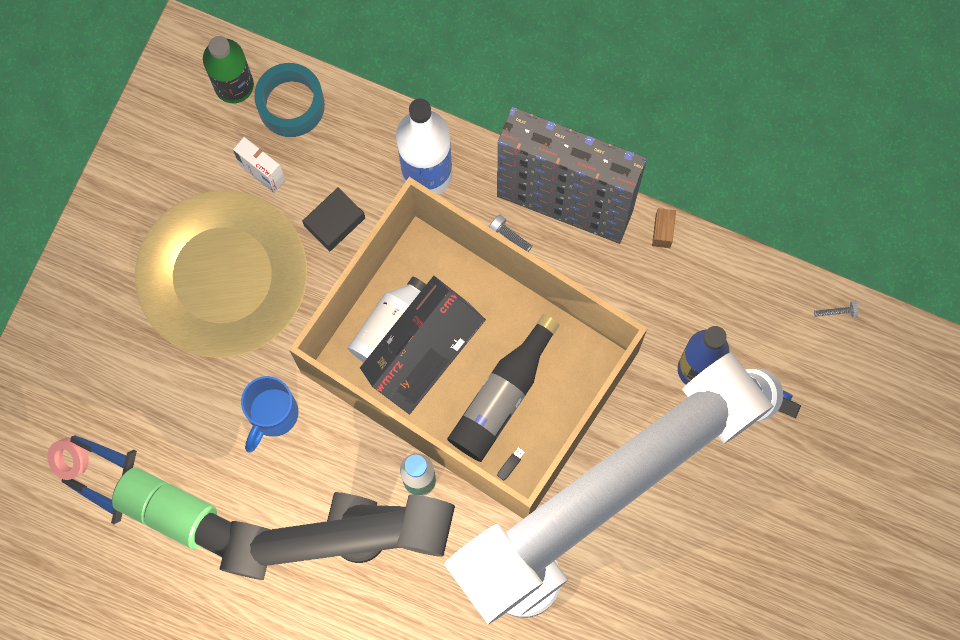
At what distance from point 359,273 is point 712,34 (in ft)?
4.050

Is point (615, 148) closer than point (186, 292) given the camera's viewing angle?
Yes

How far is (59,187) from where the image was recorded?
11.956 feet

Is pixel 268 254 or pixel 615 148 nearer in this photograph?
pixel 615 148

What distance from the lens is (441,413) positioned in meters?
2.814

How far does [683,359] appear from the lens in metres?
2.740

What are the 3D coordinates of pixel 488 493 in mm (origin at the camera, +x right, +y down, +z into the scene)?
(12, 250, 2762)

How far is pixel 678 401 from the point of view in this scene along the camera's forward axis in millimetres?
2818

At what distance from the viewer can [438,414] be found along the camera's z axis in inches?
110.76

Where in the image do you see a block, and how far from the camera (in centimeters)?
(664, 228), 283.3 centimeters

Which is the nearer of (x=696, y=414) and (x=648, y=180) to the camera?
(x=696, y=414)

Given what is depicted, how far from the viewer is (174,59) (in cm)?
293.7

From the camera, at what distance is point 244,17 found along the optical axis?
371.6 centimetres

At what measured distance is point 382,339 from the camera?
2757 mm

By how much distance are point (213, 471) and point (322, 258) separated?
35.6cm

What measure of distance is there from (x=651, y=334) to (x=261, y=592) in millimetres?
684

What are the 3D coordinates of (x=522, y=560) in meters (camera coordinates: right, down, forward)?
(0.050, 0.283, 2.256)

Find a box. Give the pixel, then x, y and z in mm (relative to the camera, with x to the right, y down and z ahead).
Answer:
(259, 164), at (-324, -228, 2813)

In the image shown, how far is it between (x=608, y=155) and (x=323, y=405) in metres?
0.574
